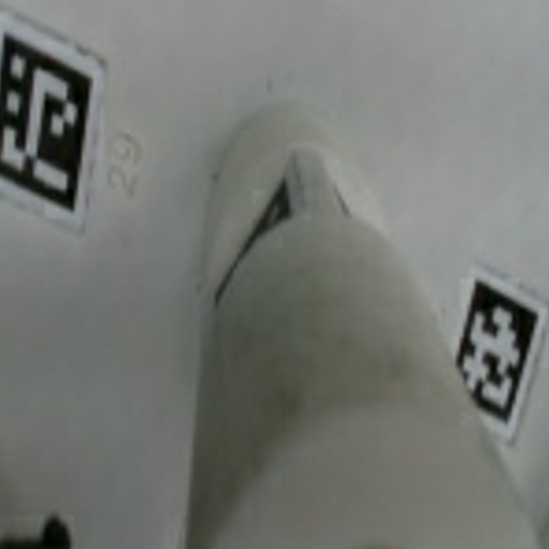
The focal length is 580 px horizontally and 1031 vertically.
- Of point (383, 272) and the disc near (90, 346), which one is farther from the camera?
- the disc near (90, 346)
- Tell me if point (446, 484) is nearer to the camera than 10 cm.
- yes
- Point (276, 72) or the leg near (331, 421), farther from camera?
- point (276, 72)
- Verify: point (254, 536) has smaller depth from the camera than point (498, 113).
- yes
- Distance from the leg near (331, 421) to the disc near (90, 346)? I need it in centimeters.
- approximately 10.8 cm
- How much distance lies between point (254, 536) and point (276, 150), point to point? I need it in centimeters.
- approximately 7.7 cm
